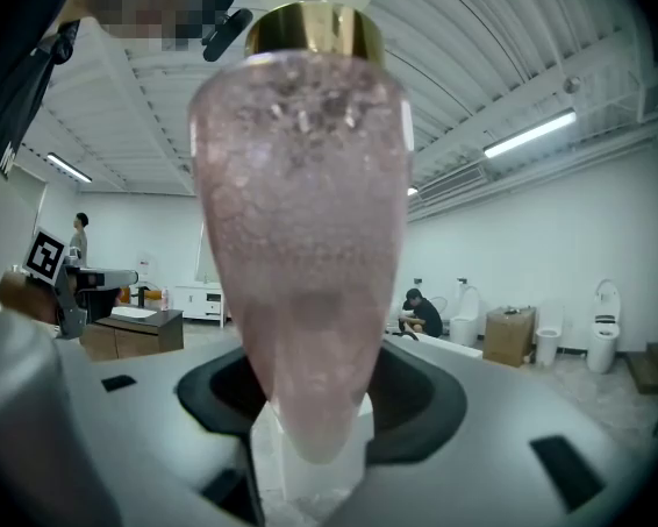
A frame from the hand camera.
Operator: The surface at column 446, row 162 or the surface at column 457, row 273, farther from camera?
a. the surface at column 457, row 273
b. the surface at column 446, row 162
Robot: a
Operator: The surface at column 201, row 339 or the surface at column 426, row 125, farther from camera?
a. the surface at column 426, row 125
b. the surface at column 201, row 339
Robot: b
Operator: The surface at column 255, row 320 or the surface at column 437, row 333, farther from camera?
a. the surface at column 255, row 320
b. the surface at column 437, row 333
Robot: b
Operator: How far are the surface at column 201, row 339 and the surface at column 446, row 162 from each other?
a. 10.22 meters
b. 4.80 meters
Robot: b
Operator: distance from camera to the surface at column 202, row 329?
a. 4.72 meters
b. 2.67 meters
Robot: b
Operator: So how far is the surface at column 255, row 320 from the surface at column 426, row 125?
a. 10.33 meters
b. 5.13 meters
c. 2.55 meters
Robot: c
